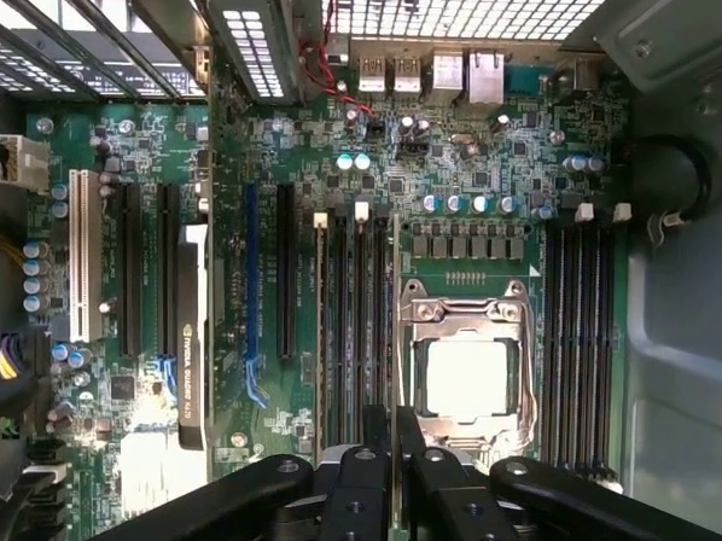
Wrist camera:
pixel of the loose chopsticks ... Not in the image
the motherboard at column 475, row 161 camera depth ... 26 centimetres
